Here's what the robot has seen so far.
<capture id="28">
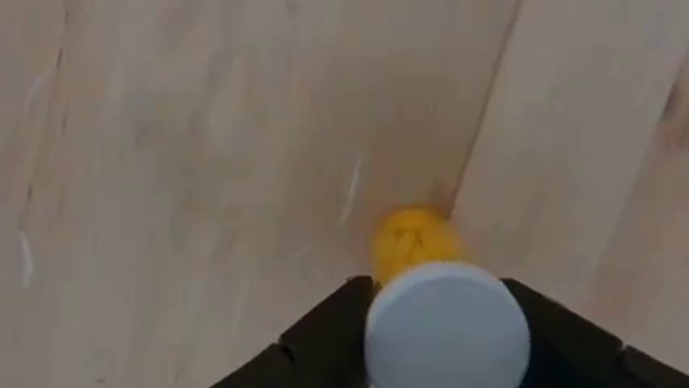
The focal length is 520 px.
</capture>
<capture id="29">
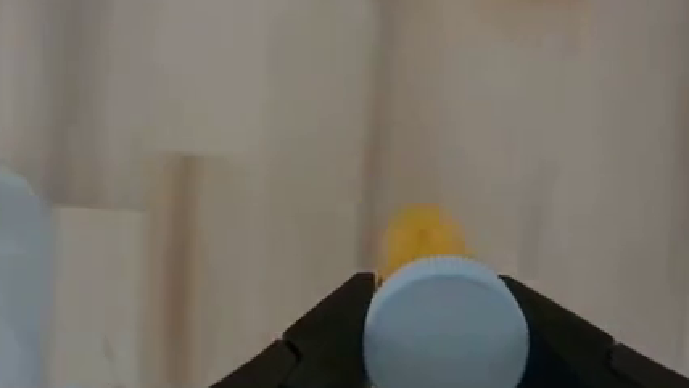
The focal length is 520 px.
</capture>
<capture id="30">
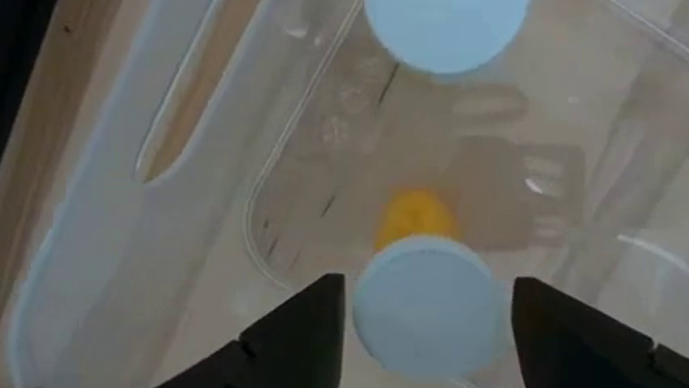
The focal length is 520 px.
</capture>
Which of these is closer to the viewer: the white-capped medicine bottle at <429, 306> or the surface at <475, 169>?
white-capped medicine bottle at <429, 306>

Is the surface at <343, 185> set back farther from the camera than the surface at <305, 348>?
yes

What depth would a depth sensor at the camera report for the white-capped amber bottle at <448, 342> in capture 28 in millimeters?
78

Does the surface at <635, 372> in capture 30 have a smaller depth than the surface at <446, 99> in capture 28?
yes

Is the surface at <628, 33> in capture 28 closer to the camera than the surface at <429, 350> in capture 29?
no

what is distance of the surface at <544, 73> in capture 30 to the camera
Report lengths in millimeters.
140

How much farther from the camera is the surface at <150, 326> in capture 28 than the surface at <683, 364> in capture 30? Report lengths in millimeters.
88

